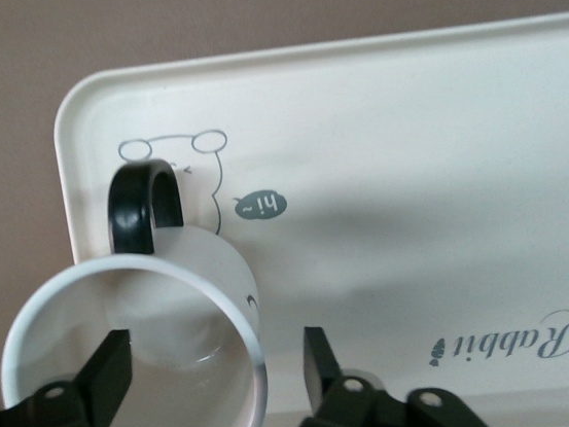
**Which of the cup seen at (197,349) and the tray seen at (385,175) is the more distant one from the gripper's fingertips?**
tray

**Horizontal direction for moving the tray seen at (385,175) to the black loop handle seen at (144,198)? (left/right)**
left

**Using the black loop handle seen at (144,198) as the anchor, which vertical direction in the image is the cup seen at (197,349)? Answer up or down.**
down

